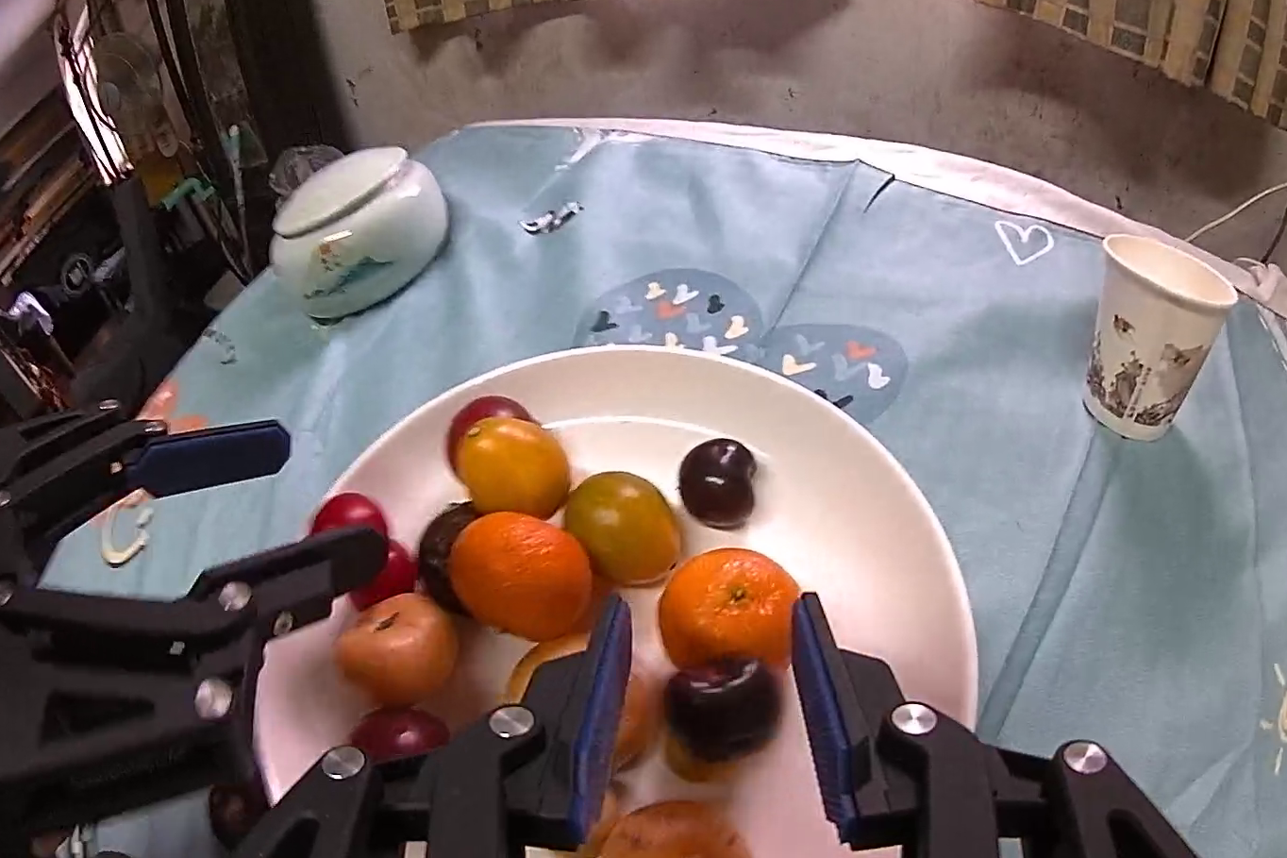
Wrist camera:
Is the pale ceramic jar at [368, 220] or the dark round fruit at [719, 472] the larger object in real life?
The pale ceramic jar.

With the pale ceramic jar at [368, 220] as the destination, does the paper cup at [1164, 306] travel closer to the camera or farther from the camera?
Farther.

For the white plate at [840, 514], the stationary target, which direction must the pale ceramic jar at [368, 220] be moved horizontally in the image?
Right.

